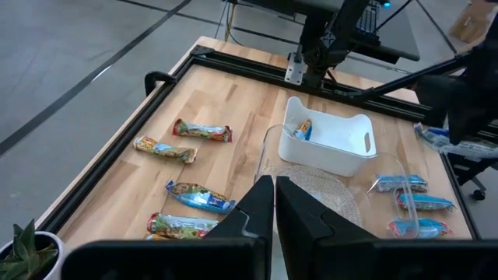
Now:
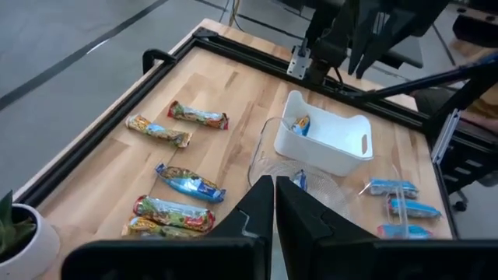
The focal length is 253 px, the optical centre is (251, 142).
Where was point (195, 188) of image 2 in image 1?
[205, 201]
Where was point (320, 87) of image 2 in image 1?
[319, 90]
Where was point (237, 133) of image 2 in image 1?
[241, 144]
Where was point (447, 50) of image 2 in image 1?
[446, 39]
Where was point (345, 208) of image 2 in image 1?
[355, 208]
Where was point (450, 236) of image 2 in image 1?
[465, 228]
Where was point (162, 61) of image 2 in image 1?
[163, 82]
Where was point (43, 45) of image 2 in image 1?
[50, 78]
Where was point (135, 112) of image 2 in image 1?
[141, 133]
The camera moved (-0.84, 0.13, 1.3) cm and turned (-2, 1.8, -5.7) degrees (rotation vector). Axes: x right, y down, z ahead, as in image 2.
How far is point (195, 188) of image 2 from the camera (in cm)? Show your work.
Match in image 1: (205, 201)
Lens distortion: small
Without the rotation = (205, 201) rotated by (2, -1.8, 5.7) degrees = (192, 187)
Shift in x = 192 - 195 = -3 px, too small to triangulate
Estimated depth ≈ 43.1 cm
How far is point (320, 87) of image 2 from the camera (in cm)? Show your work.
Match in image 1: (319, 90)
Lens distortion: small
Without the rotation = (319, 90) rotated by (2, -1.8, 5.7) degrees = (316, 88)
Shift in x = 316 - 320 = -4 px, too small to triangulate
Estimated depth ≈ 72.6 cm
